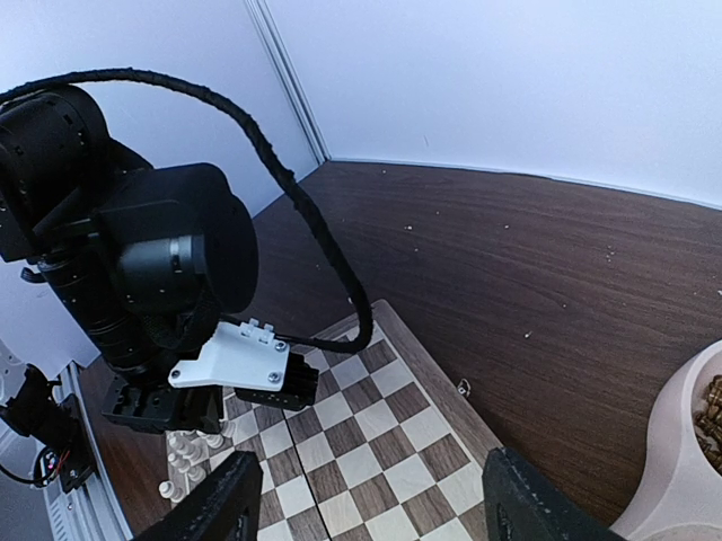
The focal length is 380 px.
how far away is the surface at (407, 319) from the camera in this shot
Roughly 41 centimetres.
How distant is the surface at (295, 158) from the surface at (273, 522)?
Roughly 78 centimetres.
The surface at (529, 284) is how far from the camera?
Roughly 39 centimetres.
i need the depth for the surface at (599, 169)
Roughly 48 centimetres.
